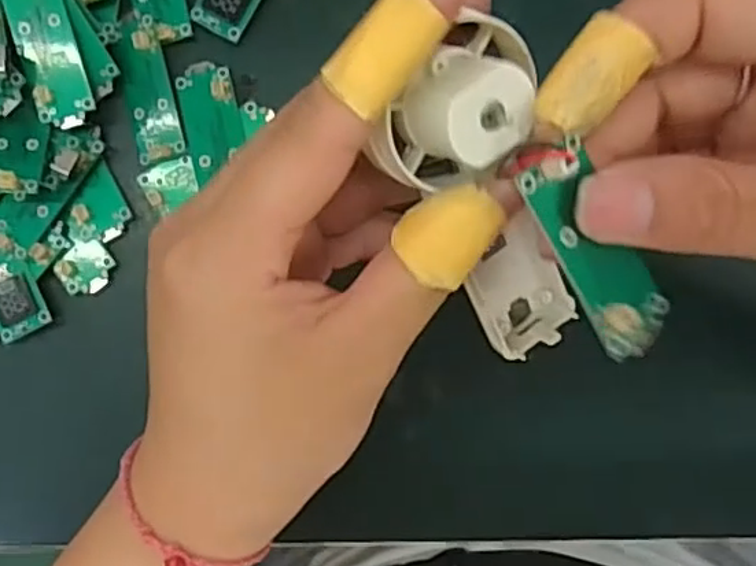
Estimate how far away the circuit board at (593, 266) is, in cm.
17.0
